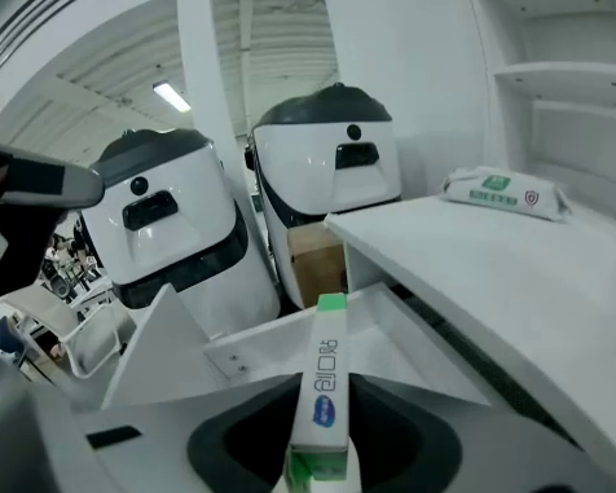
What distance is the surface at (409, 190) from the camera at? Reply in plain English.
The range from the camera to the surface at (409, 190) is 91.3 cm.
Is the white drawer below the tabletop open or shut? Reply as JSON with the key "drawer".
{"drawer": "open"}
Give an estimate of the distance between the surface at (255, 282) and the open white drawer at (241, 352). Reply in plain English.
The straight-line distance between the surface at (255, 282) and the open white drawer at (241, 352) is 52.8 cm.
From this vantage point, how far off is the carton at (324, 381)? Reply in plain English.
The distance from the camera to the carton at (324, 381) is 8.6 cm.
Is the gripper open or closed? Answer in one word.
Closed
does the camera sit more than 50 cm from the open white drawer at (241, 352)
No.
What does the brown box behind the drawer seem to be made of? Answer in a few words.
Cardboard
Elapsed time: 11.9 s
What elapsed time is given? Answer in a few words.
11.9 seconds
